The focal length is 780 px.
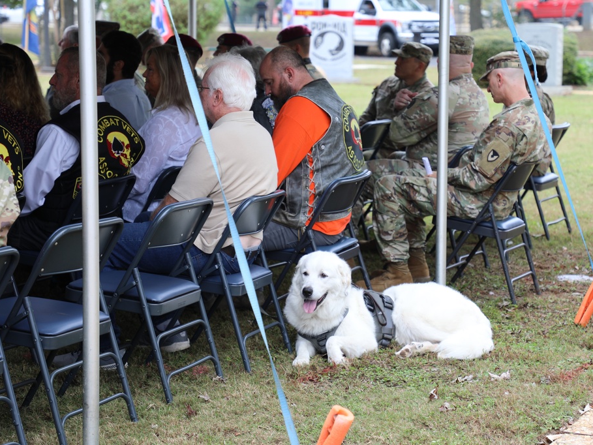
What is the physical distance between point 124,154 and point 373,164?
233 centimetres

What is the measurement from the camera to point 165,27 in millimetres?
13258

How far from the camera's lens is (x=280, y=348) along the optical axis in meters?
4.41

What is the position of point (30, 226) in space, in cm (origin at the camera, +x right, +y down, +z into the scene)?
(-149, 2, 437)

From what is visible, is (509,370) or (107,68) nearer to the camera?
(509,370)

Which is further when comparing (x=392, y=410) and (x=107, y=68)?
(x=107, y=68)

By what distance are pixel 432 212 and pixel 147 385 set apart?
237 cm

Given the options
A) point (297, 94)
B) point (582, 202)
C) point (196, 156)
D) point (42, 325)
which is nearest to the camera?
point (42, 325)

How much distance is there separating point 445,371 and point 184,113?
217 cm

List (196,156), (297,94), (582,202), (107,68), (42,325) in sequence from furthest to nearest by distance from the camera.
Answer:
(582,202)
(107,68)
(297,94)
(196,156)
(42,325)

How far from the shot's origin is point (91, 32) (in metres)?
2.74

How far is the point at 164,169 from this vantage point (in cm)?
469

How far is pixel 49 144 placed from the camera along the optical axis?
417 cm

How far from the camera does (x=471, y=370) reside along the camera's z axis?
159 inches

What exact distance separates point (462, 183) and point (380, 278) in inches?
35.5

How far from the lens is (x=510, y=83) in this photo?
513 centimetres

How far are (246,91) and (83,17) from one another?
4.73ft

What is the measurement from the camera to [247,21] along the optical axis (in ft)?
122

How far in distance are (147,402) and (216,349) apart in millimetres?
607

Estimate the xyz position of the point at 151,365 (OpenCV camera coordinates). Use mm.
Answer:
(-761, 753, 4099)

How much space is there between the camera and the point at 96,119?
9.44ft

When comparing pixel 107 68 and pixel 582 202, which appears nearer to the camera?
pixel 107 68

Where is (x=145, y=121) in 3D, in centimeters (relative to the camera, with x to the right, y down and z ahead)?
(-119, -80, 616)
